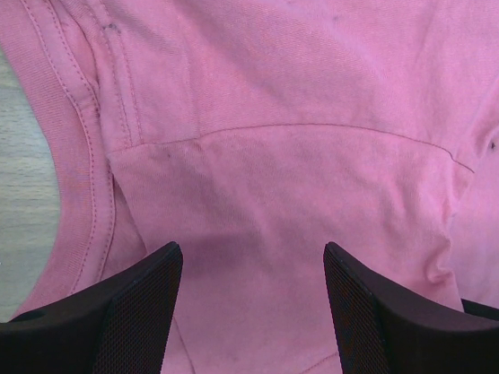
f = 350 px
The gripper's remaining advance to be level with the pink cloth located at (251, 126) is 6.9 centimeters.
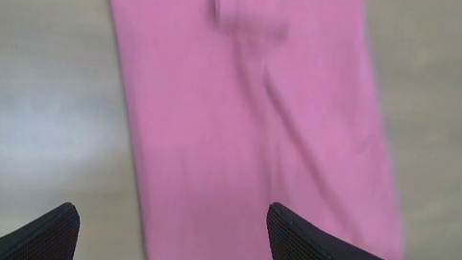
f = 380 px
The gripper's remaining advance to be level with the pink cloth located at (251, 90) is 17.6 centimeters.
